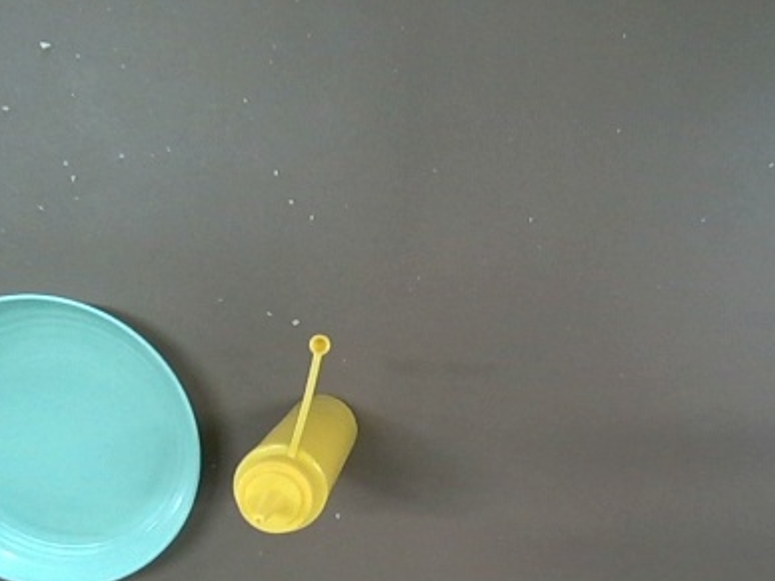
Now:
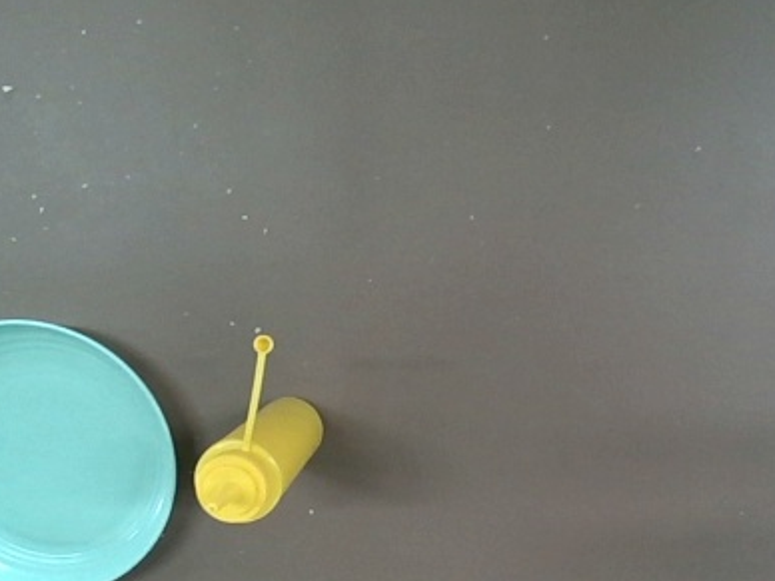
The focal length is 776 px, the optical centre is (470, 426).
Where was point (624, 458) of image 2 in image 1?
[667, 479]
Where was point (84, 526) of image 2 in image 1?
[97, 516]
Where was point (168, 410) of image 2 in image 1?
[196, 400]
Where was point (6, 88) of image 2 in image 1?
[44, 45]
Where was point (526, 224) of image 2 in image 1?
[587, 230]
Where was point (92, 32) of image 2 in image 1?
out of view
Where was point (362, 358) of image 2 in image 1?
[404, 359]
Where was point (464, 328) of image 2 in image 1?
[514, 335]
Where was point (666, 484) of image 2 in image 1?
[708, 509]
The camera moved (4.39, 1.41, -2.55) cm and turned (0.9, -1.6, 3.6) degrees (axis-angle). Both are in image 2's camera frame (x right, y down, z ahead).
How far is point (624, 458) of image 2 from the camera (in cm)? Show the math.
Same point in image 1: (667, 479)
Lens distortion: small
With the camera's turn undone = (667, 479) rotated by (-0.9, 1.6, -3.6) degrees = (694, 478)
Shift in x = 694 - 624 = 70 px
Pixels from centre = 694 - 470 = 224 px
Depth = (focal length · move right - pixels from centre · move ahead) / shift = (776 · 4.39 - 224 · (-2.55)) / 70 = (3406.64 - (-571.2)) / 70 = 3977.84 / 70 = 56.8 cm
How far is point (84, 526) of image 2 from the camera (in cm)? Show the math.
Same point in image 1: (97, 516)
Lens distortion: small
With the camera's turn undone = (97, 516) rotated by (-0.9, 1.6, -3.6) degrees = (129, 549)
Shift in x = 129 - 84 = 45 px
Pixels from centre = 129 - 470 = -341 px
Depth = (focal length · move right - pixels from centre · move ahead) / shift = (776 · 4.39 - (-341) · (-2.55)) / 45 = (3406.64 - 869.55) / 45 = 2537.09 / 45 = 56.4 cm
